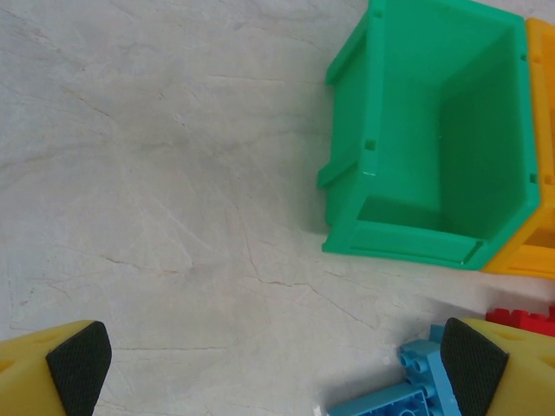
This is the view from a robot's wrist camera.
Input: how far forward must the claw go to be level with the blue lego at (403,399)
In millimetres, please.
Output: 81 millimetres
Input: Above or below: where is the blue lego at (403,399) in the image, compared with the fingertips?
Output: Below
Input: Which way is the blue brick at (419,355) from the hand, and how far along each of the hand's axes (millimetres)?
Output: 99 millimetres right, 117 millimetres down, 94 millimetres forward
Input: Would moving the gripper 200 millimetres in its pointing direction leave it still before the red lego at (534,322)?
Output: Nope
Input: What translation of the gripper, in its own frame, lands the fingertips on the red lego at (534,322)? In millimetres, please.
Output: 190 millimetres right, 109 millimetres down, 115 millimetres forward
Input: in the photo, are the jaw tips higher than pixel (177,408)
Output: Yep
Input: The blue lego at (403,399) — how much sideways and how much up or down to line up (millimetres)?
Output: 89 millimetres right, 144 millimetres down
